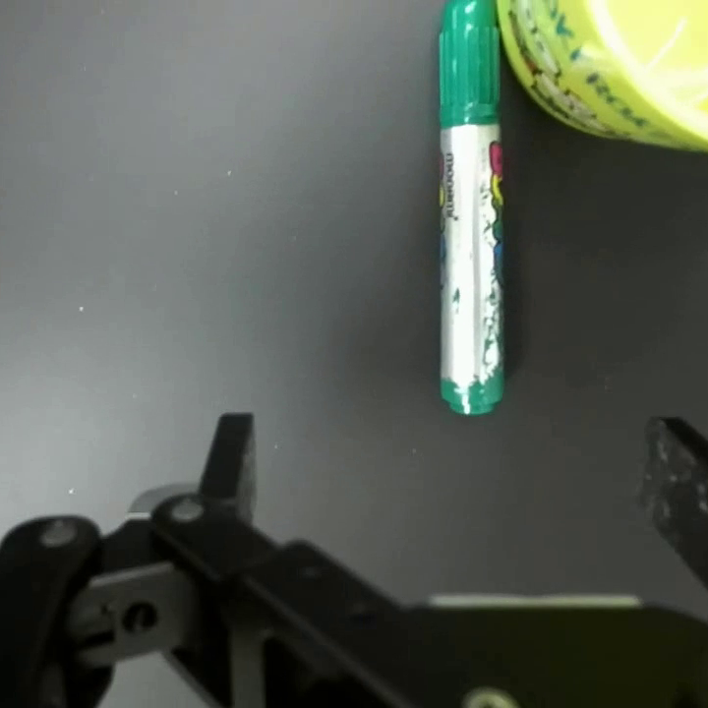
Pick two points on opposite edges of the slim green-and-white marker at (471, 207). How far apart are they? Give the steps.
Actual span ≈ 1.7 cm
Endpoints: (440, 208), (502, 207)
Span in the image = √((502 - 440)² + (208 - 207)²) = 62 px
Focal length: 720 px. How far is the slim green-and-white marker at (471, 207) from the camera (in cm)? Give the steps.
Depth = focal length × actual span / span in the image = 720 × 1.7 / 62 = 19.7 cm
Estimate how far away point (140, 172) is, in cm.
22.9
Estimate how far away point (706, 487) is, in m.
0.134
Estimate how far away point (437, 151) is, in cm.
21.9
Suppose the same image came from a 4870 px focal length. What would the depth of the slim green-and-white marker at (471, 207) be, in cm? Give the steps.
Depth = focal length × actual span / span in the image = 4870 × 1.7 / 62 = 133.5 cm
